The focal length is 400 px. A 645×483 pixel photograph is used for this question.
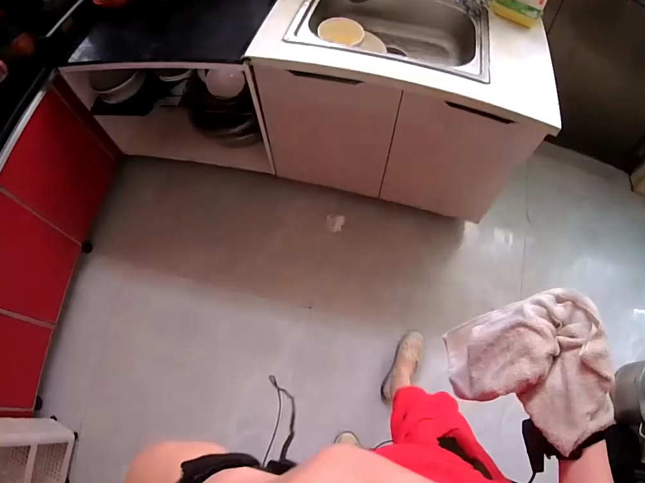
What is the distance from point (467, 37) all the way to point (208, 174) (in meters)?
1.090

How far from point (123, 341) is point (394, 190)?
125.6 centimetres

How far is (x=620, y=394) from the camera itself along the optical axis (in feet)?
3.621

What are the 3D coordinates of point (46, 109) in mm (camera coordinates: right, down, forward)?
(-921, -472, 1049)

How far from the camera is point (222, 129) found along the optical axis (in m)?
1.388

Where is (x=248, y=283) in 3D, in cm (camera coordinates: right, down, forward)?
(-29.2, 16.1, 153.6)

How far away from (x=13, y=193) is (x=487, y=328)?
1336 millimetres

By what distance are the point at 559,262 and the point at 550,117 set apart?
0.923 meters

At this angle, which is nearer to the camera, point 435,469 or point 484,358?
point 435,469

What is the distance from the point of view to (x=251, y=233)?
156.3 cm

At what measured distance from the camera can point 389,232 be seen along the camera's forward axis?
150.7 centimetres

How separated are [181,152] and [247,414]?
1032mm

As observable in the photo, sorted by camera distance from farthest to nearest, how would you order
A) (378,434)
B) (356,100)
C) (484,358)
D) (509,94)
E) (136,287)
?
(136,287) > (378,434) > (356,100) > (509,94) > (484,358)

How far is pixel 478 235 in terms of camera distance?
4.951ft

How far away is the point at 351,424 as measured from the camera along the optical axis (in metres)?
1.304

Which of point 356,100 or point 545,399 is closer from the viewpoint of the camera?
point 545,399

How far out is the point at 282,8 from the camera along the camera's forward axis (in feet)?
3.189

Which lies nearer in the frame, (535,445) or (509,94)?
(535,445)

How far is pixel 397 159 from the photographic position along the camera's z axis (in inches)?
47.94

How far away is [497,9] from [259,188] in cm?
109.4

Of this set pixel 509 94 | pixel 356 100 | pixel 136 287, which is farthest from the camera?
pixel 136 287

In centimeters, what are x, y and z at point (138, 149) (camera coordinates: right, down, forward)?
(-73.5, -38.6, 145.3)

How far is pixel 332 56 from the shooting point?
0.896 meters
